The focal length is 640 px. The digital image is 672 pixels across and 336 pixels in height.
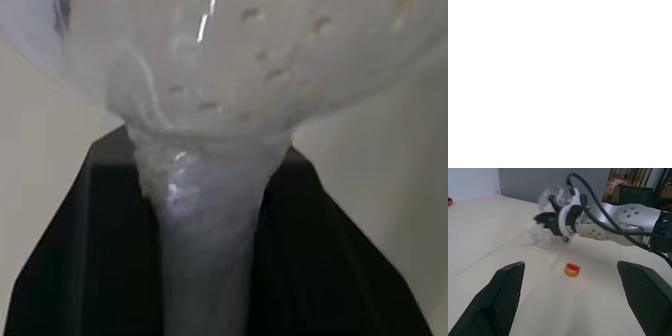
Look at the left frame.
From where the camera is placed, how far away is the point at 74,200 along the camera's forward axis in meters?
0.07

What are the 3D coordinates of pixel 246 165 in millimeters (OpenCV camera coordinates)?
(2, 0, 69)

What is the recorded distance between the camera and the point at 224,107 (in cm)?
6.5

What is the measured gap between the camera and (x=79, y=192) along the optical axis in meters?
0.07

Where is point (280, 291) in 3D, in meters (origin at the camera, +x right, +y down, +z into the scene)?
(0.005, 0.012, 0.066)

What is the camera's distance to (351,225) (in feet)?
0.24

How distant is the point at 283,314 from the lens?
0.07 m

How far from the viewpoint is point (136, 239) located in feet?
0.21

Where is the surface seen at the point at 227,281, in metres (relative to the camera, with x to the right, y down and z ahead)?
(0.000, 0.012, 0.073)

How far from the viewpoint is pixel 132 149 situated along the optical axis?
0.241 feet

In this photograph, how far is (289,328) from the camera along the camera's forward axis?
0.07 metres

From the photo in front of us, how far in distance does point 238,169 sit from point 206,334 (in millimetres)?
19

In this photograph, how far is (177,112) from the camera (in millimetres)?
65
